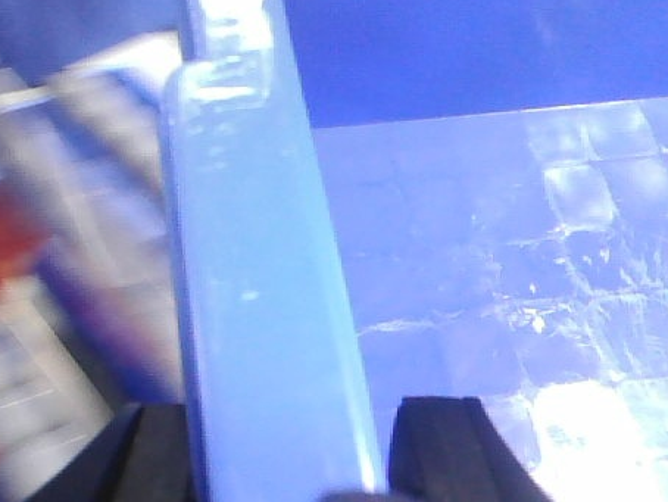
How far does the camera sit from the blue bin located at (264, 283)?
1) 13.6 inches 2) 2.2 inches 3) 4.0 inches 4) 7.4 inches
3
From the camera's point of view, is the point at (629, 186) or the point at (106, 479) farther away?
1) the point at (629, 186) 2) the point at (106, 479)
1
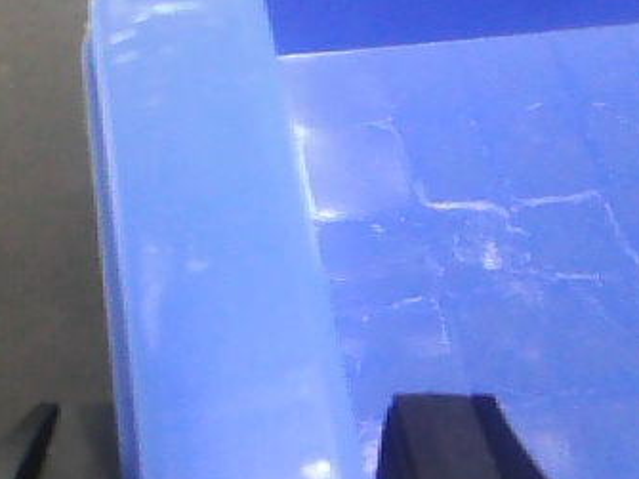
How far does the camera sit from the blue bin located at (201, 245)?
1) 16.0 inches 2) 4.2 inches 3) 31.4 inches 4) 8.2 inches
2
From the camera's point of view, is the point at (23, 35) or the point at (140, 117) farther away?
1) the point at (140, 117) 2) the point at (23, 35)
2
